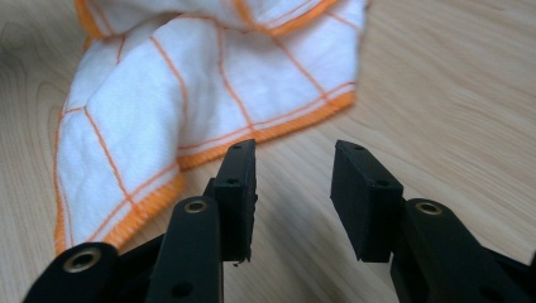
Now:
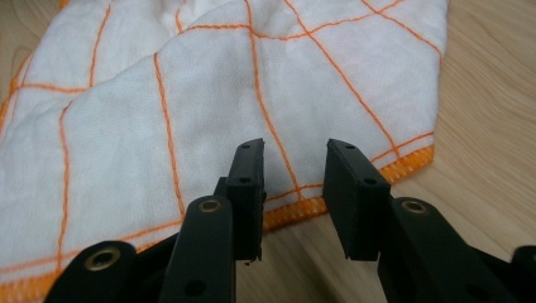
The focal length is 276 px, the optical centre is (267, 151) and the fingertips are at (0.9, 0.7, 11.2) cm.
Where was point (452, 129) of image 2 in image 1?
[410, 123]
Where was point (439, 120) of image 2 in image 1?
[396, 114]
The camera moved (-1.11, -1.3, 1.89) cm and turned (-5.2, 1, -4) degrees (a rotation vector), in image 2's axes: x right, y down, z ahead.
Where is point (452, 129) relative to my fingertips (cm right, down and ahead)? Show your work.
Match in image 1: (410, 123)
Lens distortion: small
Without the rotation = (410, 123) rotated by (5.2, -1, 4) degrees = (408, 108)
Shift in x = 408 − 452 = -44 px
Pixels from centre = 408 − 267 = 141 px
Depth = (focal length × move right − pixels from centre × move ahead) / shift = (276 × (-1.11) − 141 × 1.89) / (-44) = (-306.36 − 266.49) / (-44) = -572.85 / (-44) = 13.0 cm
Right of the camera = (x − centre x) × depth / focal length = (452 − 267) × 13.0 / 276 = 8.7 cm
Down from the camera = (y − centre y) × depth / focal length = (129 − 151) × 13.0 / 276 = -1.0 cm
Offset = (right, down, depth) − fingertips = (8.7, -1.0, 13.0) − (0.9, 0.7, 11.2) = (7.8, -1.7, 1.8) cm
Between the fingers? no
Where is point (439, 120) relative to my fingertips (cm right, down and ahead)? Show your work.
Match in image 1: (396, 114)
Lens distortion: small
Without the rotation = (396, 114) rotated by (5.2, -1, 4) degrees = (395, 98)
Shift in x = 395 − 439 = -44 px
Pixels from centre = 395 − 267 = 128 px
Depth = (focal length × move right − pixels from centre × move ahead) / shift = (276 × (-1.11) − 128 × 1.89) / (-44) = (-306.36 − 241.92) / (-44) = -548.28 / (-44) = 12.5 cm
Right of the camera = (x − centre x) × depth / focal length = (439 − 267) × 12.5 / 276 = 7.8 cm
Down from the camera = (y − centre y) × depth / focal length = (120 − 151) × 12.5 / 276 = -1.4 cm
Offset = (right, down, depth) − fingertips = (7.8, -1.4, 12.5) − (0.9, 0.7, 11.2) = (6.9, -2.1, 1.3) cm
Between the fingers? no
